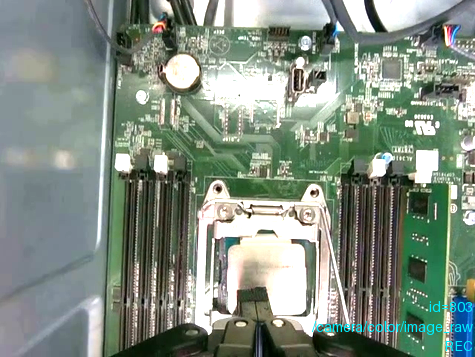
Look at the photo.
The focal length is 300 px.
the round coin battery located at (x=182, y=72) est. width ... 2.5 cm
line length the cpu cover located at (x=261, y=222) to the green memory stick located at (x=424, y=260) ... 8.5 cm
